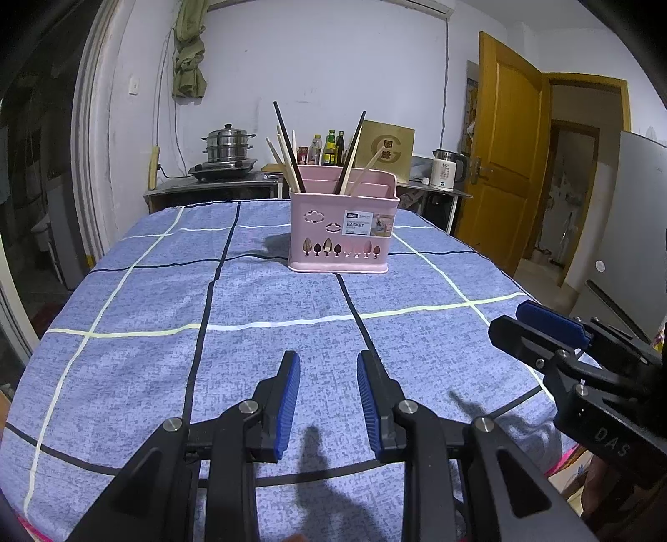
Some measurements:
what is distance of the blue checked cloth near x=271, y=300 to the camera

approx. 29.0 cm

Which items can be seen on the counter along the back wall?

steel pot, bottles, gold box, kettle

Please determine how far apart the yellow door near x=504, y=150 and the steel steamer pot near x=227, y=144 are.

approx. 172.3 cm

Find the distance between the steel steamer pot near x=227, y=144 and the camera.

approx. 112.2 cm

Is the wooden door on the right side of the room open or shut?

open

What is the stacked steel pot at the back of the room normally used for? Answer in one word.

cooking

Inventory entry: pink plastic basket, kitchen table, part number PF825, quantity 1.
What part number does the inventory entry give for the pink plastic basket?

PF825

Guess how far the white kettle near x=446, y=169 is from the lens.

approx. 121.0 cm

